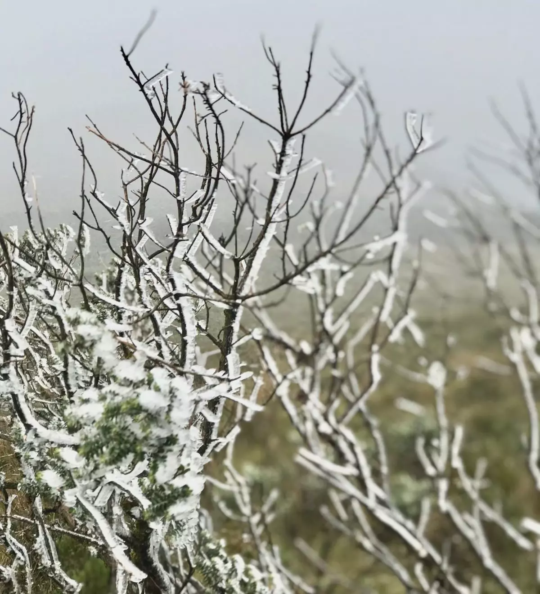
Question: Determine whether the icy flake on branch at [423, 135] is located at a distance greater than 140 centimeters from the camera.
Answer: no

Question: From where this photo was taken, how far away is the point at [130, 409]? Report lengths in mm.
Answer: It's 575 millimeters away.

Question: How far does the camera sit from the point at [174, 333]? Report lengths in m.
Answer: I'd say 0.713 meters.

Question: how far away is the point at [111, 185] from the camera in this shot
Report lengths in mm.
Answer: About 722 millimeters.

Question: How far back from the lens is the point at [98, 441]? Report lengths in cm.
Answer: Maybe 58.6 centimeters.

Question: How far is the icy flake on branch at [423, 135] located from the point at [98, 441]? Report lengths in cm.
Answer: Roughly 42.9 centimeters in a straight line.

